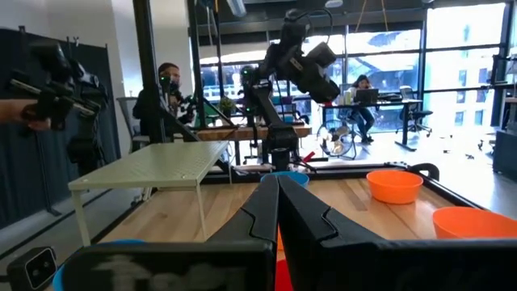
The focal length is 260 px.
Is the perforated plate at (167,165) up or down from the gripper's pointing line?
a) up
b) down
b

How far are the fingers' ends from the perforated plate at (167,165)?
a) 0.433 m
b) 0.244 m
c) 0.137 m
a

